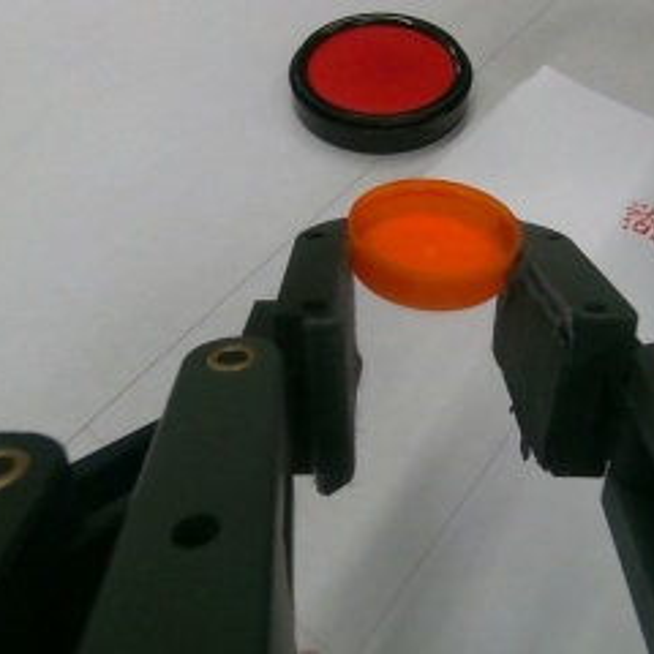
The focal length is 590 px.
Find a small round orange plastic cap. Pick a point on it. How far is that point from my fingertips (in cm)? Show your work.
Where the fingertips would meet: at (413, 301), depth ≈ 10.8 cm
Small round orange plastic cap: at (431, 232), depth ≈ 8.6 cm
Forward = object depth - fingertip depth = 8.6 - 10.8 = -2.2 cm
Right of the fingertips ≈ 0.2 cm
Down from the fingertips ≈ -0.9 cm
Total distance = √(forward² + right² + down²) = √((-2.2)² + 0.2² + (-0.9)²) = 2.4 cm
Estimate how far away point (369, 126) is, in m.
0.207
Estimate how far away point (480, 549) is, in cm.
14.4
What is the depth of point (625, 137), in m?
0.222
